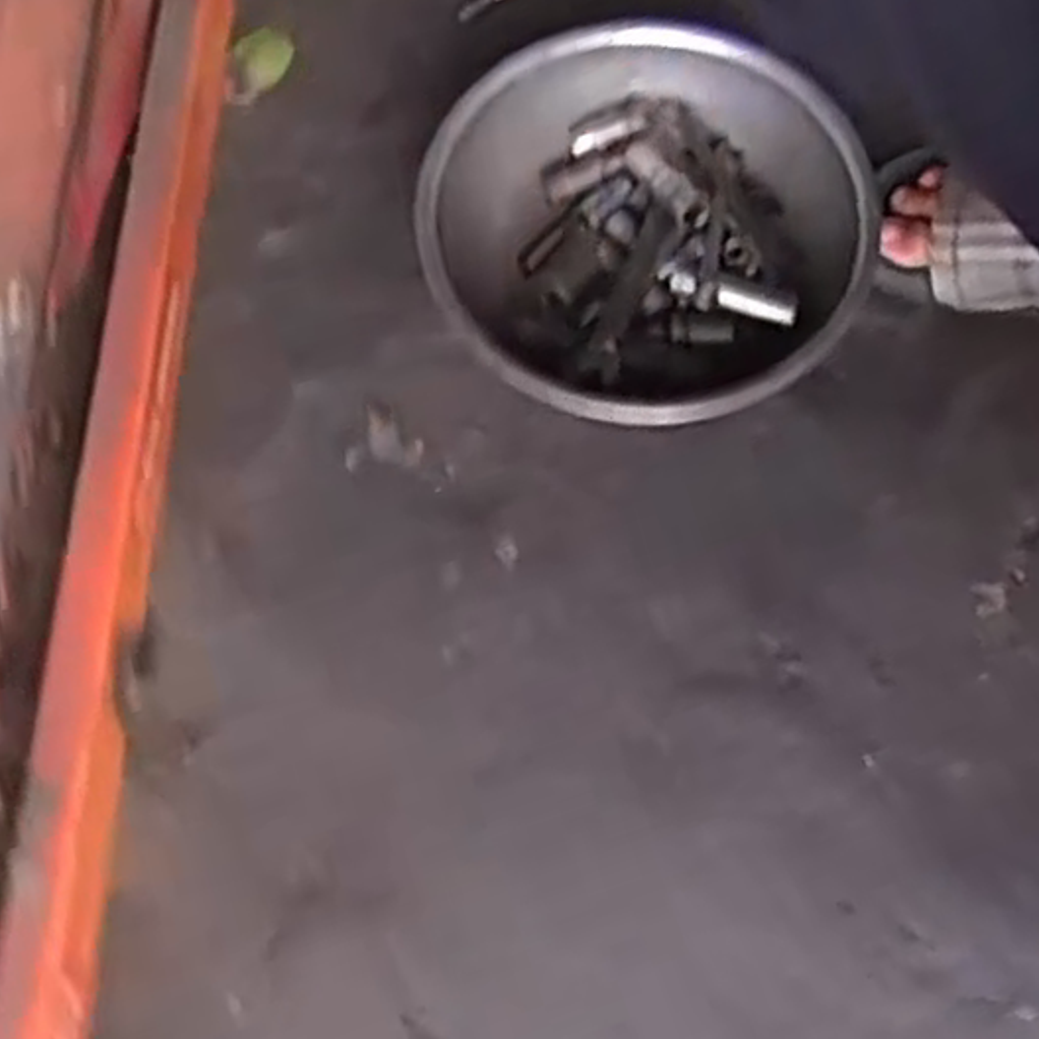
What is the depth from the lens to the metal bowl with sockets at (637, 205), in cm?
83.6
